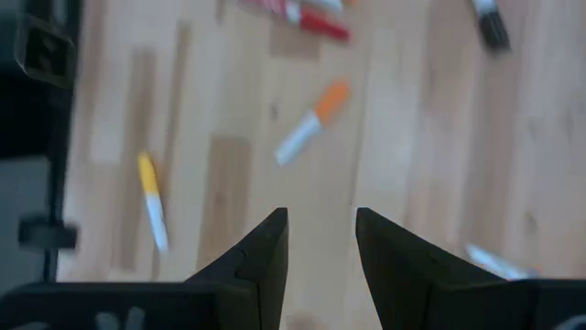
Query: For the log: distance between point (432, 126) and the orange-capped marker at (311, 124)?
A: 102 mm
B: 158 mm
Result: A: 102 mm
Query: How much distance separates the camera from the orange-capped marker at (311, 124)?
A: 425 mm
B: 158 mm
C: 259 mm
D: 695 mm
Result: C: 259 mm
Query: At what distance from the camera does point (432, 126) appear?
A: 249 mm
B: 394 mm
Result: A: 249 mm
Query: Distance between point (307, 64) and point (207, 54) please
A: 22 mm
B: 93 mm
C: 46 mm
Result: B: 93 mm
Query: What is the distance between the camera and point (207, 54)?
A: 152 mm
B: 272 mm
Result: B: 272 mm
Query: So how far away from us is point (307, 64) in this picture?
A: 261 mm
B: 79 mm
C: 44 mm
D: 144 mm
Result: A: 261 mm
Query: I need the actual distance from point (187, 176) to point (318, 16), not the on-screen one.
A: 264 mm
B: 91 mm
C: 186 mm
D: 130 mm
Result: C: 186 mm
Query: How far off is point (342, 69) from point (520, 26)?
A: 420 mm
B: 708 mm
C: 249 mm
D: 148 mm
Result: D: 148 mm
